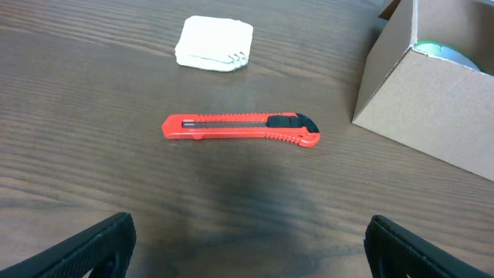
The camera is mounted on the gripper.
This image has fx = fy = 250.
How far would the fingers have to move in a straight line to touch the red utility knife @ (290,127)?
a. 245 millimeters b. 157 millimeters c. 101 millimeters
b.
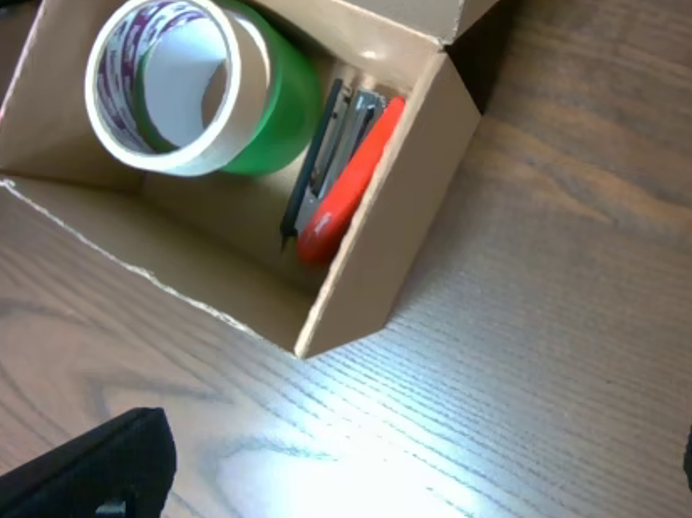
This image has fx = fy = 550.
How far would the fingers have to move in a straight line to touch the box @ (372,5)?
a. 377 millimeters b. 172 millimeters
b.
